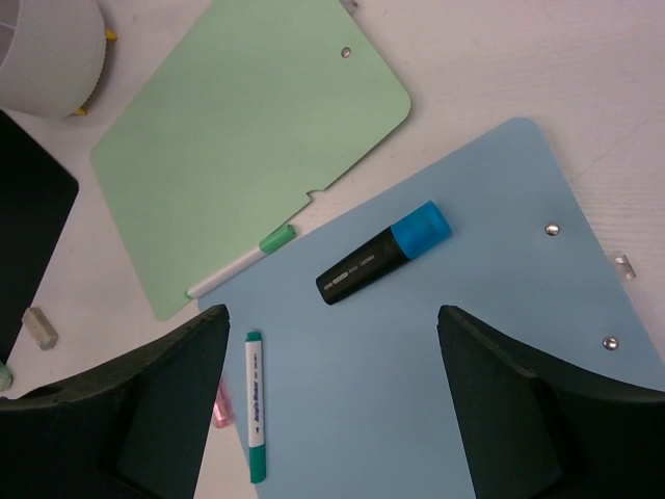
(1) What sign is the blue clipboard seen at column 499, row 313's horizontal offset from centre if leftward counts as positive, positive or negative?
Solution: negative
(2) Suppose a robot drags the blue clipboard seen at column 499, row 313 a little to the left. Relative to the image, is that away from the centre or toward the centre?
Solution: toward the centre
